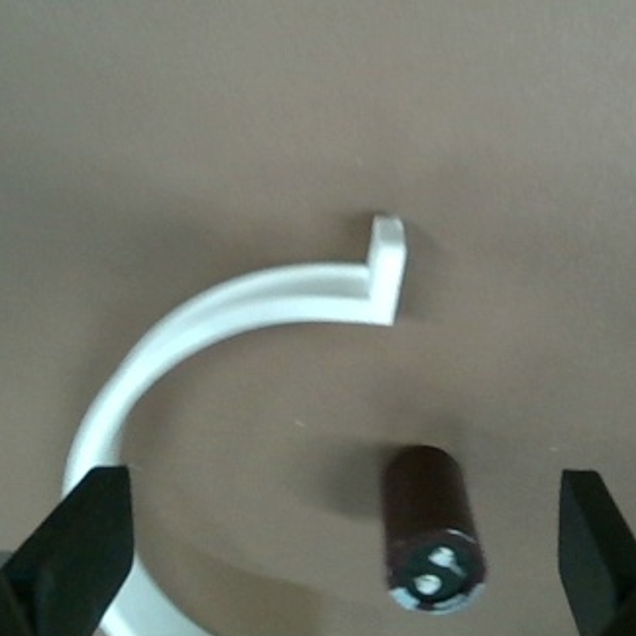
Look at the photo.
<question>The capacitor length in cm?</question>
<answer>5.1 centimeters end to end.</answer>
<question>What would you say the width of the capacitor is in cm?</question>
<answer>roughly 2.7 centimeters</answer>
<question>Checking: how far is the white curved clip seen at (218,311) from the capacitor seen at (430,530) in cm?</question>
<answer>~8.7 centimeters</answer>
